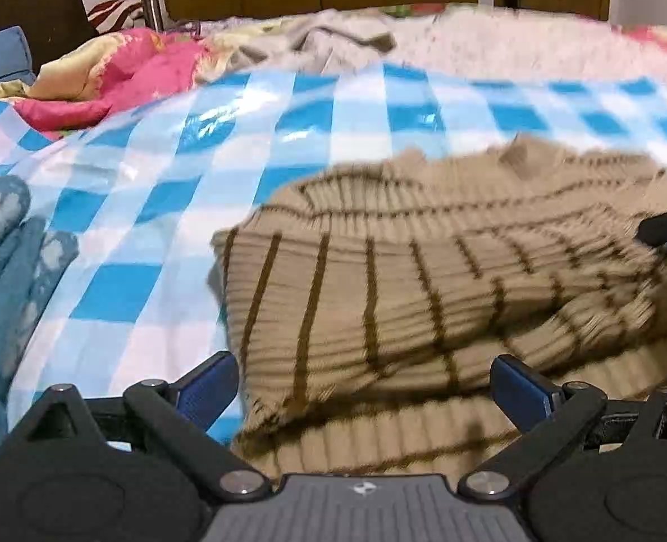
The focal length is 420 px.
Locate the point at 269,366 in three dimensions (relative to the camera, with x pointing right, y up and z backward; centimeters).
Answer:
(-2.7, -4.0, -17.2)

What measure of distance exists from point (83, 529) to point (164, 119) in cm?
43.9

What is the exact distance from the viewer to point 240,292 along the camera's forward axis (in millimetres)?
210

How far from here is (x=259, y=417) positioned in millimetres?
157

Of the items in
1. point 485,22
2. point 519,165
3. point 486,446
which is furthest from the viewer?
point 485,22

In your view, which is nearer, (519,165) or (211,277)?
(211,277)

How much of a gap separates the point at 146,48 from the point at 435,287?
2.475 ft

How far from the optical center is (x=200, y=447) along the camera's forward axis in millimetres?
71

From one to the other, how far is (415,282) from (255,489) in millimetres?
147

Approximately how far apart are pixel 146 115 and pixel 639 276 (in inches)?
18.72

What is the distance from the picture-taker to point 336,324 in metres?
0.181

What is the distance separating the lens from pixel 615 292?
0.173 meters

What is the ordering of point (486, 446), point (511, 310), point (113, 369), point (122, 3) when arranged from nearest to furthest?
1. point (486, 446)
2. point (511, 310)
3. point (113, 369)
4. point (122, 3)

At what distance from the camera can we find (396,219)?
257mm

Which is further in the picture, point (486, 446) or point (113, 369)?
point (113, 369)

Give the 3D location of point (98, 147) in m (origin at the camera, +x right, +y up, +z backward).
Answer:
(-0.249, 0.127, -0.377)

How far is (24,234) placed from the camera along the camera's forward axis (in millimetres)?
246

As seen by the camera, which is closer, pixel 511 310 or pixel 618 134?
pixel 511 310

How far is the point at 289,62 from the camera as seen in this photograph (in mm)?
495

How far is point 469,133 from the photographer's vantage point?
36.0 cm

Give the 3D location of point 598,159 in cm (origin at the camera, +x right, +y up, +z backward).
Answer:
(22.2, 9.3, -29.3)

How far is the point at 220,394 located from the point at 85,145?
38.6 cm

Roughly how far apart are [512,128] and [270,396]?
34.0 cm
